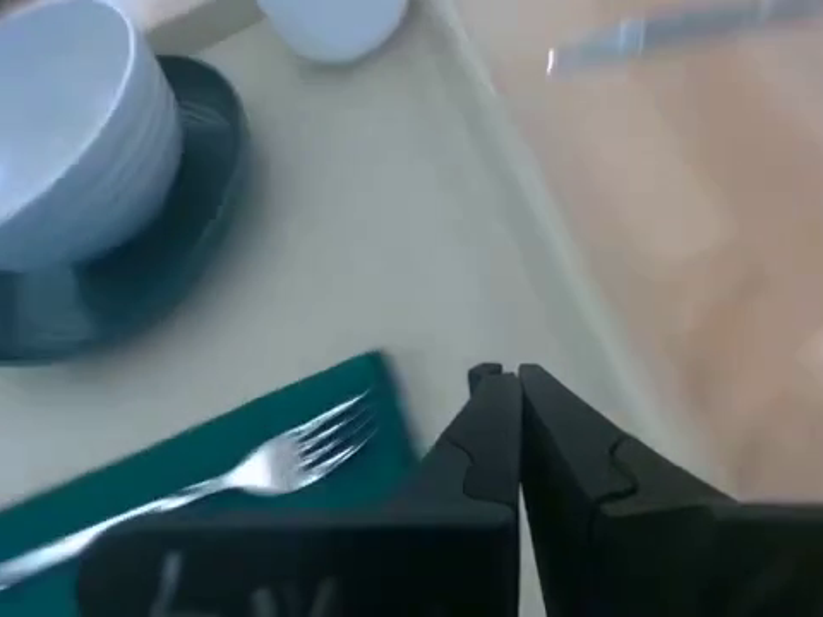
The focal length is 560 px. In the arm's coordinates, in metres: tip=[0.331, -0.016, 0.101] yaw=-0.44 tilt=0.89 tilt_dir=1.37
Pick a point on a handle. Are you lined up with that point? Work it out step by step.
Handle: pixel (19, 568)
Spot straight below the gripper: (570, 497)
Offset right in the image ≈ -0.242 m
Offset up in the image ≈ -0.021 m
Image right, in the arm's axes = (cos(yaw), sin(yaw)) = (cos(-0.44), sin(-0.44)) = (0.905, -0.426)
Image up, in the arm's axes = (-sin(yaw), cos(yaw)) = (0.426, 0.905)
Move = offset right * image right + offset up * image up = -0.242 * (0.905, -0.426) + (-0.021) * (0.426, 0.905) = (-0.228, 0.084) m
Goal = tip + move = (0.331, -0.016) + (-0.228, 0.084) = (0.103, 0.068) m
Distance to move = sqrt((-0.228)^2 + 0.084^2) = 0.243 m
Lined up (within 0.02 m)? 0.243 >= 0.02, so no
